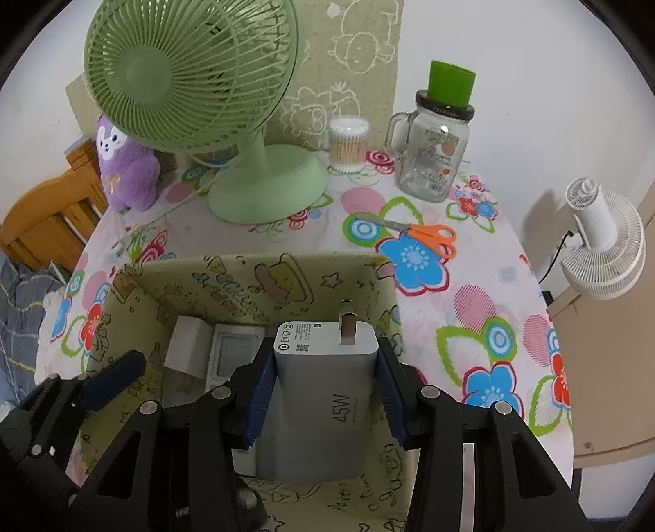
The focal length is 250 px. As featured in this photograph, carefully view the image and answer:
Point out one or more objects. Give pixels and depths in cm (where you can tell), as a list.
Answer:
- box [229, 278]: 15.3 cm
- white fan [602, 246]

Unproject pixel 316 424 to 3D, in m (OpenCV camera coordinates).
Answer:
(-0.005, 0.077, 0.119)

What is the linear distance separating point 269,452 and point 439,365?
0.526 ft

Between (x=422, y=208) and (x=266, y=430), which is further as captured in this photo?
(x=422, y=208)

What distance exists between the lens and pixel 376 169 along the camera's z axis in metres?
0.352

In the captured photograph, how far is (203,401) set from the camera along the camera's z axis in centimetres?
6.9

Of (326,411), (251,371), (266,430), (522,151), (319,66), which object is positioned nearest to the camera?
(251,371)

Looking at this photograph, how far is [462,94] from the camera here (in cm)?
18.4

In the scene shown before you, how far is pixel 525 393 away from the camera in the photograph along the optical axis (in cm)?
17.3

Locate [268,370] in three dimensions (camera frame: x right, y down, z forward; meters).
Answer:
(-0.023, 0.037, 0.096)

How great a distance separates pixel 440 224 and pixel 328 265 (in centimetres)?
21.0

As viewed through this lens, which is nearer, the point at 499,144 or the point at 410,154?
the point at 410,154

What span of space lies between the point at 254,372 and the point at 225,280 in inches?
3.28

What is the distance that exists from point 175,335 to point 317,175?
26.2 cm

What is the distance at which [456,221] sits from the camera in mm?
292

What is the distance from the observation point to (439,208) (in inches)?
11.99

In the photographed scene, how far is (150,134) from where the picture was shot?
153 millimetres

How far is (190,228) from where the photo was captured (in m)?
0.296
